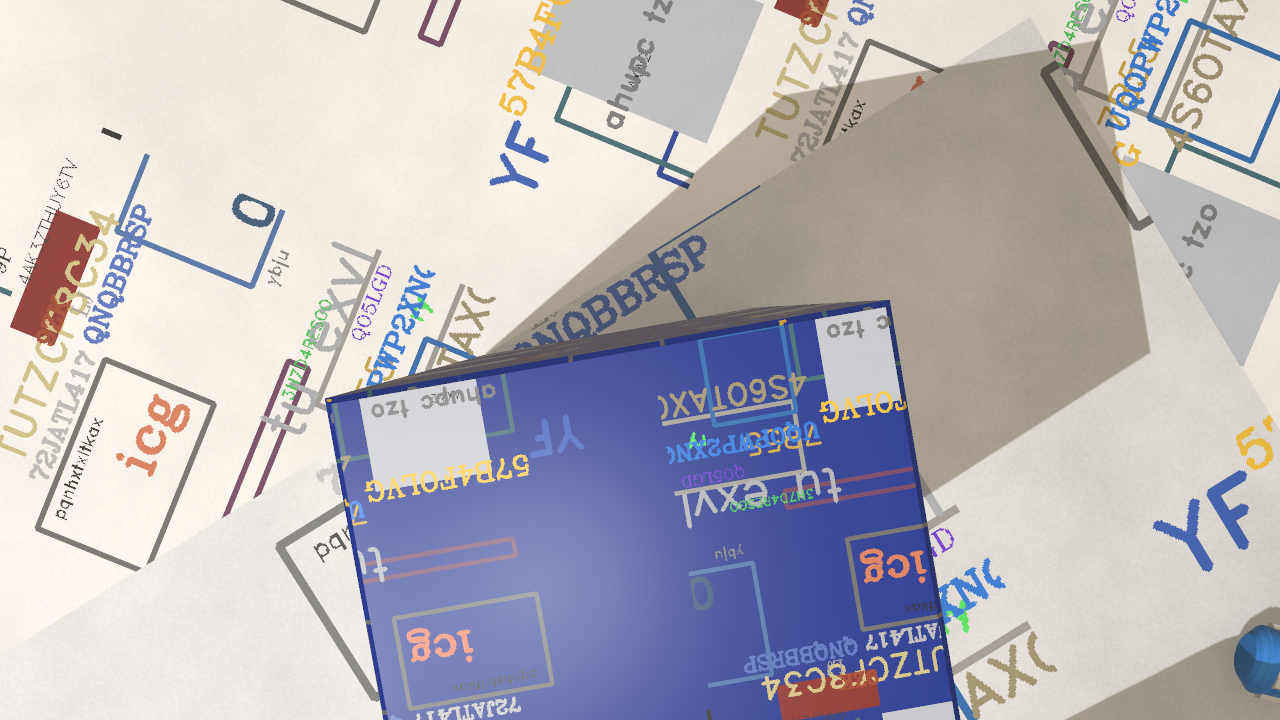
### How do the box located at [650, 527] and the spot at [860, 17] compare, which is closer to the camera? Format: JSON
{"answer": "box located at [650, 527]"}

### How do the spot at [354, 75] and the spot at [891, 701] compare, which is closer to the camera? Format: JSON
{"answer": "spot at [891, 701]"}

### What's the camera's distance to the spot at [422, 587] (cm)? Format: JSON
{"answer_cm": 17.4}

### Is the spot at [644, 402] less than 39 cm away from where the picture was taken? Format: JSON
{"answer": true}

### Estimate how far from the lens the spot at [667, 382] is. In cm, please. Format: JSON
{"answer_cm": 17.4}

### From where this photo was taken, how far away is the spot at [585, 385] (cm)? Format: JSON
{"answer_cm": 17.3}

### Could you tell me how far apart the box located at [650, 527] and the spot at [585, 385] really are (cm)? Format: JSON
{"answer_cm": 2.0}

